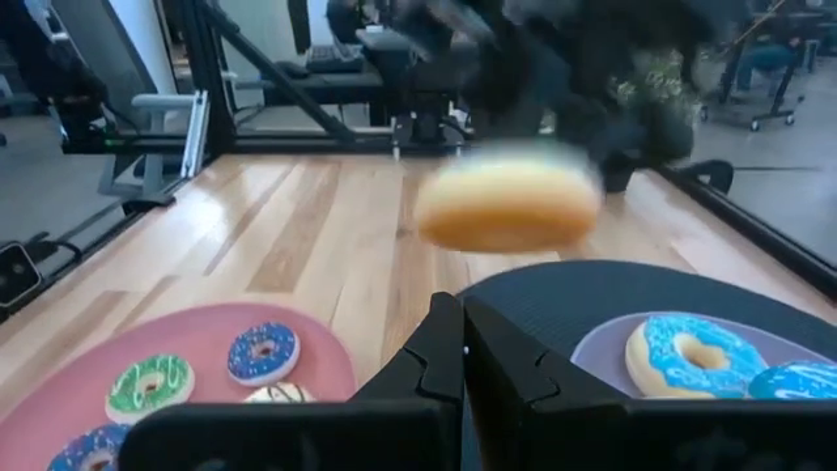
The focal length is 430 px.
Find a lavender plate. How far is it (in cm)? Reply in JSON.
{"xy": [597, 357], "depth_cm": 29.1}
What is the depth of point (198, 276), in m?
0.41
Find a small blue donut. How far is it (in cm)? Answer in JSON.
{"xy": [92, 450], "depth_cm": 23.2}
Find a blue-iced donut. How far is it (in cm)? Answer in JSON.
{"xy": [263, 357], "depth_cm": 28.6}
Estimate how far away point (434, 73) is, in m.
0.68
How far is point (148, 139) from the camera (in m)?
0.74
